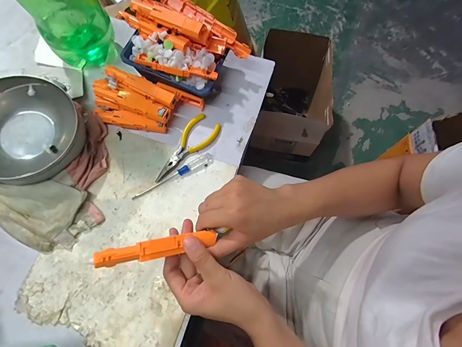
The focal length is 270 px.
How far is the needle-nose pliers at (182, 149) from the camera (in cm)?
41.2
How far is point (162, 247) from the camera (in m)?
0.267
